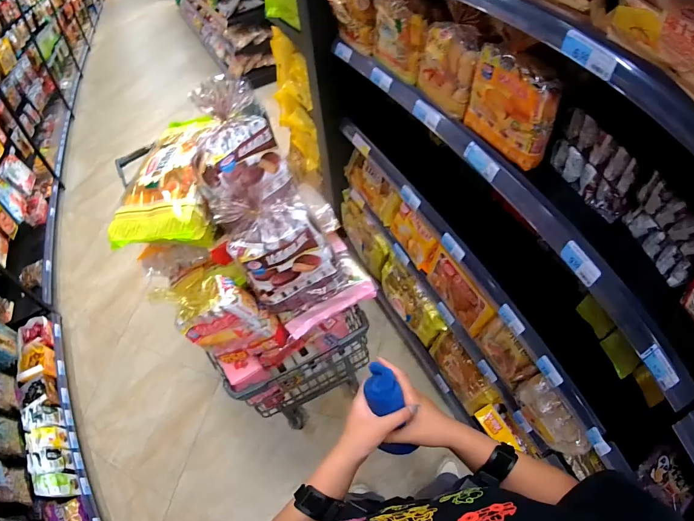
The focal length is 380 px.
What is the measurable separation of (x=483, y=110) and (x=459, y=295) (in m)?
0.578

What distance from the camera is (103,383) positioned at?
4.882 feet

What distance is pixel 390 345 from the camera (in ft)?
5.129

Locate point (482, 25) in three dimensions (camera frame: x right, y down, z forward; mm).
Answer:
(250, -410, 538)

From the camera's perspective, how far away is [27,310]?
1.550m

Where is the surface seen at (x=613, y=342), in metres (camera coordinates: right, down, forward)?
(0.587, 0.194, 0.660)

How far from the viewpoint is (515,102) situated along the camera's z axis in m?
0.536

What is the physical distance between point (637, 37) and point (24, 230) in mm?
2912

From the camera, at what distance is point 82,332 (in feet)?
5.285

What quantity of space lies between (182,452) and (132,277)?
101.1cm

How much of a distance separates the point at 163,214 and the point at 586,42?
28.61 inches

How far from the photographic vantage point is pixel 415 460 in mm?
1306

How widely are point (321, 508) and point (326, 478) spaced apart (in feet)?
0.132

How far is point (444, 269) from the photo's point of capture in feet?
3.526

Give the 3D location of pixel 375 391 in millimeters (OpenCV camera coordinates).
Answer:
(36, 159, 435)

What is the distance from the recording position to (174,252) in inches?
30.45

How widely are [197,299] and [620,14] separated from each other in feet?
2.537

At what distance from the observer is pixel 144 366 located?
1563 millimetres
